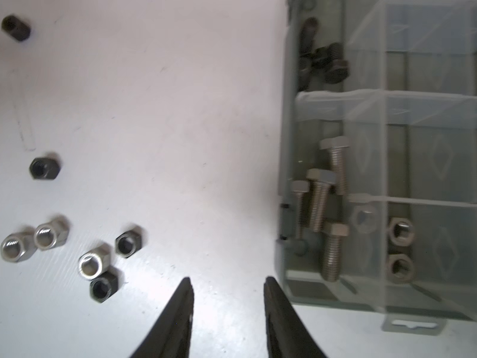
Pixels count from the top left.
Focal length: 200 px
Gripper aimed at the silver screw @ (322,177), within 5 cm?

no

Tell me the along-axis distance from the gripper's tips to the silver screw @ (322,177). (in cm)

8.6 cm

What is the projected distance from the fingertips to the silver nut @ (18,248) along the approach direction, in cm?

8.7 cm

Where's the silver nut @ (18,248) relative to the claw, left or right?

left

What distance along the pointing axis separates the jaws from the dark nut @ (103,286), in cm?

6.6 cm

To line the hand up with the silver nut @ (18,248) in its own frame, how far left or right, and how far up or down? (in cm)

left 20.8 cm and down 6.3 cm

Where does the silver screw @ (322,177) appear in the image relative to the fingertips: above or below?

above

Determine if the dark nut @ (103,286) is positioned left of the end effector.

yes

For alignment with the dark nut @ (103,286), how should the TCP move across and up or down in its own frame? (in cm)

left 11.9 cm and down 8.9 cm

